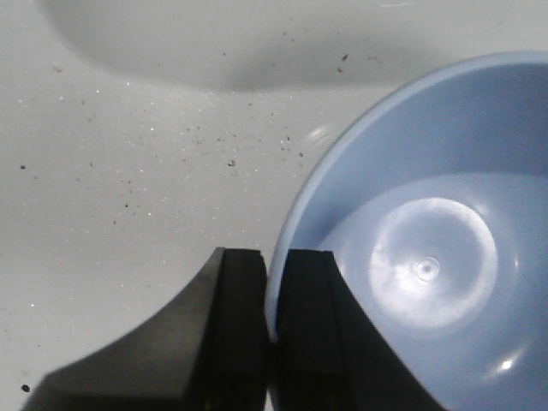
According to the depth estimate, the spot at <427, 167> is 14.5 cm from the camera.
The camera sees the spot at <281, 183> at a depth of 16.0 cm.
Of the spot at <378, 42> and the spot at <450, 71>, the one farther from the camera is the spot at <378, 42>.
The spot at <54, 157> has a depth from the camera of 15.6 cm.
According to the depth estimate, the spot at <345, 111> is 16.0 cm from the camera.
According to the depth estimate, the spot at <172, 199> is 15.9 cm from the camera.
